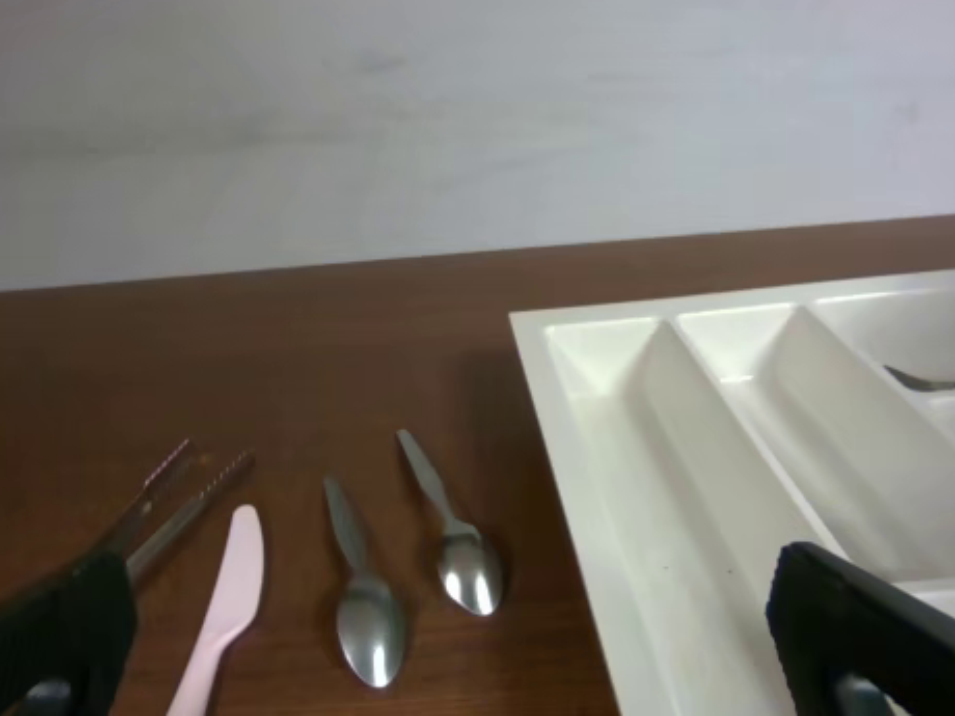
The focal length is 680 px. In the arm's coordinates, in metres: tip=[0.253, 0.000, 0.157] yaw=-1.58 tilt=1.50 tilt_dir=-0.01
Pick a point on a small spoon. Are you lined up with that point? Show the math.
Small spoon: at (362, 623)
Spot straight below the gripper: below the image
Gap right in the image ≈ -0.050 m
Gap up in the image ≈ 0.122 m
Image right, in the arm's axes = (cos(yaw), sin(yaw)) = (cos(-1.58), sin(-1.58)) = (-0.009, -1.000)
Image up, in the arm's axes = (-sin(yaw), cos(yaw)) = (1.000, -0.009)
Move = gap right * image right + gap up * image up = -0.050 * (-0.009, -1.000) + 0.122 * (1.000, -0.009) = (0.122, 0.049) m
Goal = tip + move = (0.253, 0.000) + (0.122, 0.049) = (0.375, 0.049) m
Length of the move = sqrt(0.122^2 + 0.049^2) = 0.131 m
Lined up (within 0.02 m)? 0.131 >= 0.02, so no
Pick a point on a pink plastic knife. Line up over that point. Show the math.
Pink plastic knife: at (223, 600)
Spot straight below the gripper: below the image
Gap right in the image ≈ -0.116 m
Gap up in the image ≈ 0.138 m
Image right, in the arm's axes = (cos(yaw), sin(yaw)) = (cos(-1.58), sin(-1.58)) = (-0.009, -1.000)
Image up, in the arm's axes = (-sin(yaw), cos(yaw)) = (1.000, -0.009)
Move = gap right * image right + gap up * image up = -0.116 * (-0.009, -1.000) + 0.138 * (1.000, -0.009) = (0.139, 0.115) m
Goal = tip + move = (0.253, 0.000) + (0.139, 0.115) = (0.392, 0.115) m
Length of the move = sqrt(0.139^2 + 0.115^2) = 0.180 m
Lined up before the move (within 0.02 m)? 0.180 >= 0.02, so no
